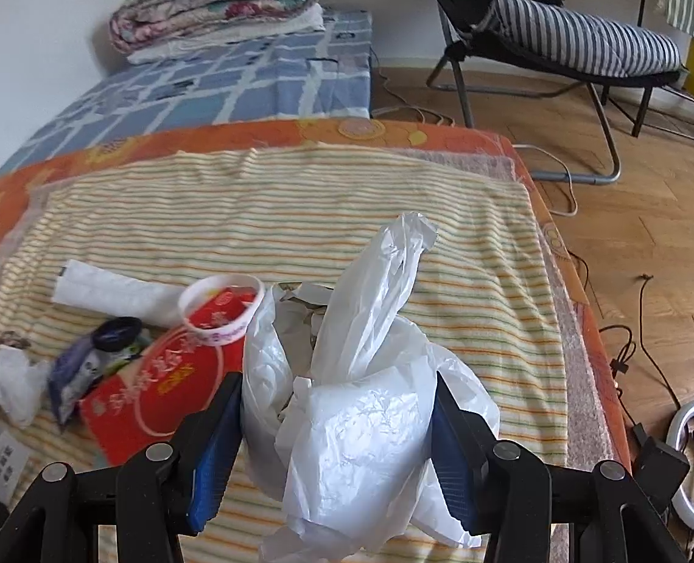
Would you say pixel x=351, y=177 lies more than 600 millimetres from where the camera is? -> no
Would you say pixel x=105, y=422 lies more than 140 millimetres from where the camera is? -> yes
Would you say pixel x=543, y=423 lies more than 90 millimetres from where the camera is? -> yes
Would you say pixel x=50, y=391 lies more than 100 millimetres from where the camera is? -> yes
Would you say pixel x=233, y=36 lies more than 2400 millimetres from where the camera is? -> no
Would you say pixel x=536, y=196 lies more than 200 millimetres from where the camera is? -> yes
